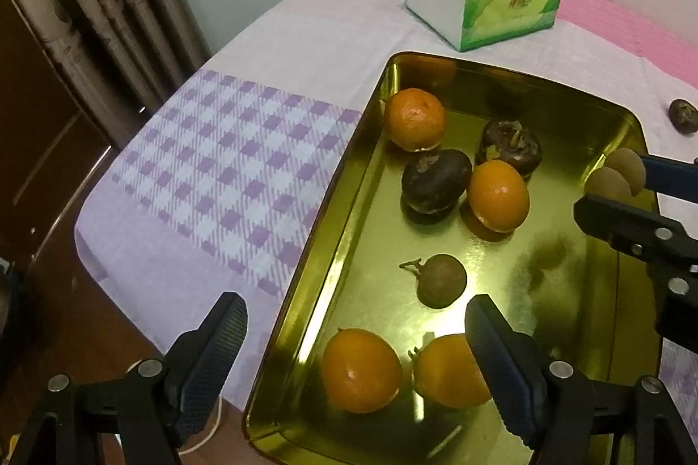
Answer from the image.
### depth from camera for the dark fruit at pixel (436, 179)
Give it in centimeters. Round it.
Looks like 18 cm.

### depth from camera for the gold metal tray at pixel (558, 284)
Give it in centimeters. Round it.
Looks like 18 cm.

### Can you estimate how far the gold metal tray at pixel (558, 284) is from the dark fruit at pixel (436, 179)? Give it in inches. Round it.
Straight line: 4 in.

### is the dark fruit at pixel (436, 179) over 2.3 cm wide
yep

